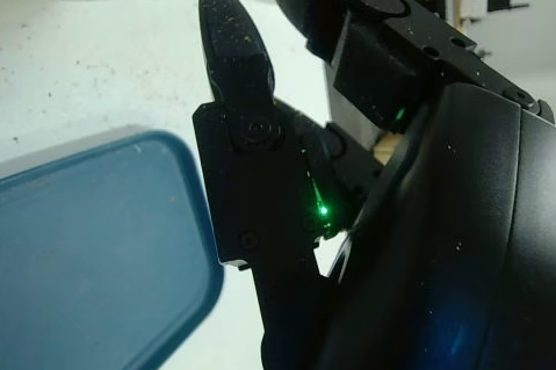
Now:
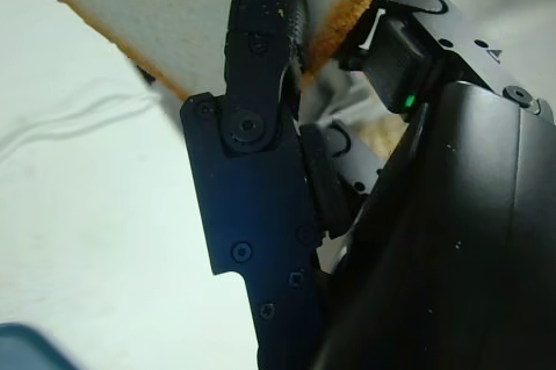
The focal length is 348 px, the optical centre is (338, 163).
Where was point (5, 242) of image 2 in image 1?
[189, 64]
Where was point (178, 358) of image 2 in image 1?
hidden
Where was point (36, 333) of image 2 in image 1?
[187, 156]
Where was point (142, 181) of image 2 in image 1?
[287, 70]
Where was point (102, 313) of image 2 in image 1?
hidden
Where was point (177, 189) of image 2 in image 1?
[305, 93]
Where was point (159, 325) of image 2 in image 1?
hidden
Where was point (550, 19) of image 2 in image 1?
out of view
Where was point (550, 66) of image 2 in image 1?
out of view
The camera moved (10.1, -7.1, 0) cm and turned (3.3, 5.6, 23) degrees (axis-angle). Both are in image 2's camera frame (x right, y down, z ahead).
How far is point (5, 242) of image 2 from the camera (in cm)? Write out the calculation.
Match in image 1: (189, 64)
Lens distortion: too large to triangulate
Depth by eye ≈ 27.7 cm
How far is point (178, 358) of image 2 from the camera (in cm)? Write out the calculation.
Match in image 1: hidden, so can't triangulate
Depth by eye ≈ 38.2 cm
